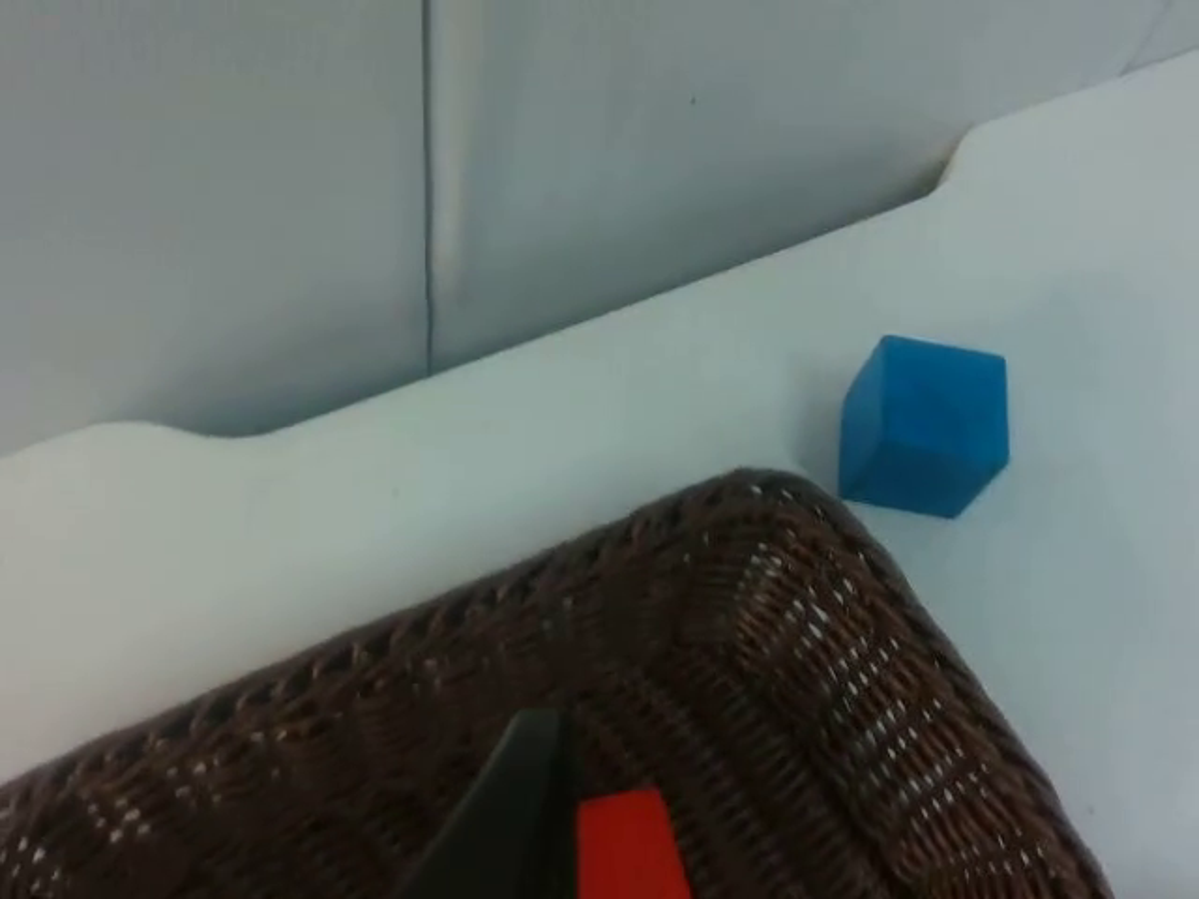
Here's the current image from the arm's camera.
A gripper closing on the blue cube seen at x=926, y=426 needs an opening of about 7 cm.
Looking at the blue cube seen at x=926, y=426 and the red cube seen at x=628, y=853, the camera sits closer to the red cube.
Going straight from the blue cube seen at x=926, y=426 to the red cube seen at x=628, y=853 covers 20 cm.
